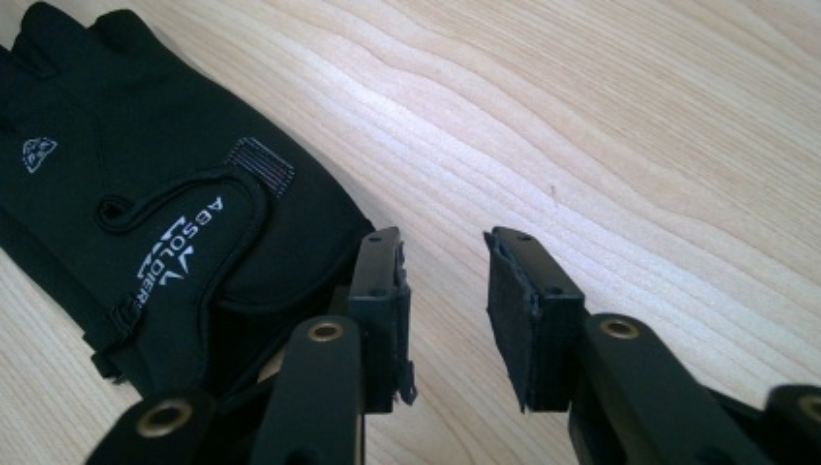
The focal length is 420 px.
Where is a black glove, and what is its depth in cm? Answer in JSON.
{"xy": [182, 227], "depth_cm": 13.8}
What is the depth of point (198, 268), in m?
0.13
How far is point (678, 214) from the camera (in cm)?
16.6
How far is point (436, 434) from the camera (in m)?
0.14
